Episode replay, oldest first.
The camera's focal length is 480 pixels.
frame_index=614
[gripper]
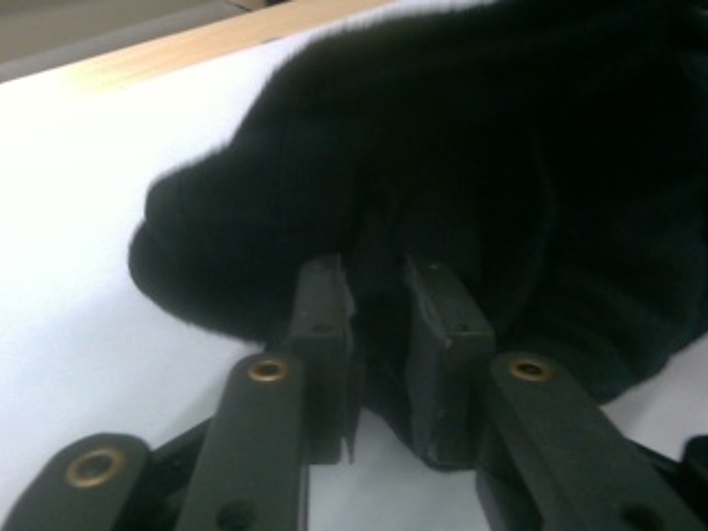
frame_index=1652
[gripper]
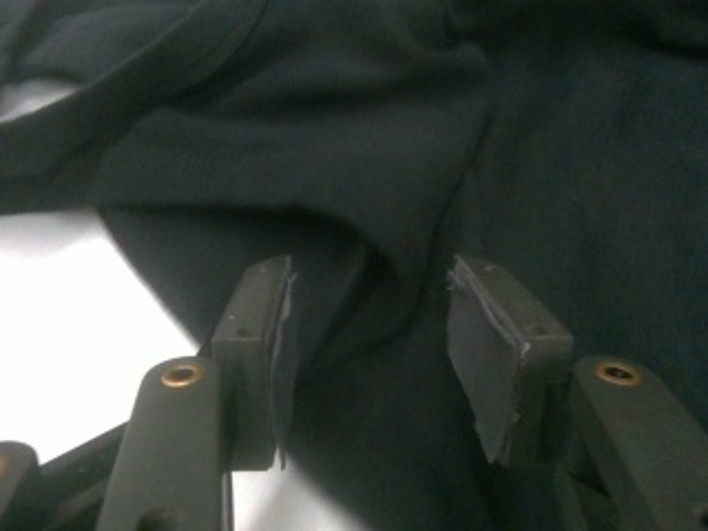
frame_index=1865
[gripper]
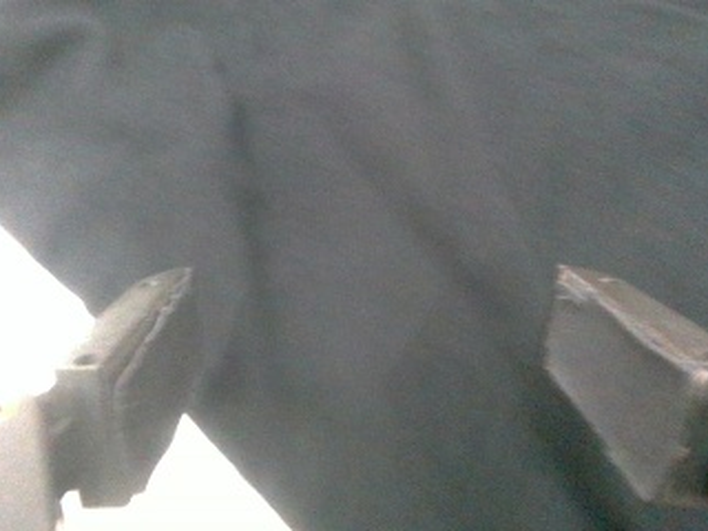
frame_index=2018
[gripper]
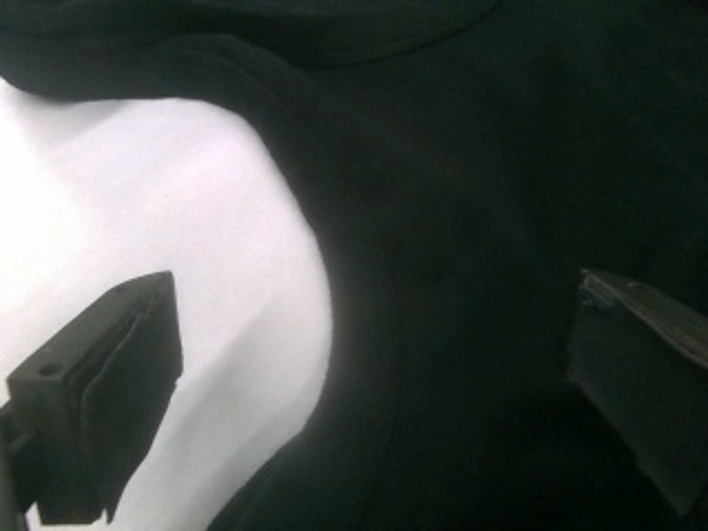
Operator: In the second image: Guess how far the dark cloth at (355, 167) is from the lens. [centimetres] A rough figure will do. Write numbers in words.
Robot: fourteen centimetres
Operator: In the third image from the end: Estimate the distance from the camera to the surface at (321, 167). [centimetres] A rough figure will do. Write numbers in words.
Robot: fourteen centimetres
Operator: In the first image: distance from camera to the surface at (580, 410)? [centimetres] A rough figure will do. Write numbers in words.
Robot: six centimetres
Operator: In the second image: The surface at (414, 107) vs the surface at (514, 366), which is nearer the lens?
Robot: the surface at (514, 366)
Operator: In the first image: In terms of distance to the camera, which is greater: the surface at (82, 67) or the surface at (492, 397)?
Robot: the surface at (82, 67)
